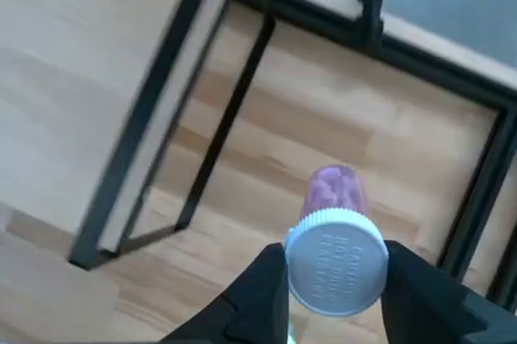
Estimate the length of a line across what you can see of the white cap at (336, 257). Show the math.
Real span ~ 2.7 cm
Edge pixels: (336, 208), (336, 316)
Span in pixels = 316 - 208 = 108 px
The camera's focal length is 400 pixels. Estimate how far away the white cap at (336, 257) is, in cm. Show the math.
Distance from the camera = focal length * real span / span in pixels = 400 * 2.7 / 108 = 10.0 cm
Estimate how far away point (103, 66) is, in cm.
21.8
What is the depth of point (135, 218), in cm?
21.8
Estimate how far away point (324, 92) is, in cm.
36.9
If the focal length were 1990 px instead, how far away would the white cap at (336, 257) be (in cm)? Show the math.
Distance from the camera = focal length * real span / span in pixels = 1990 * 2.7 / 108 = 49.8 cm
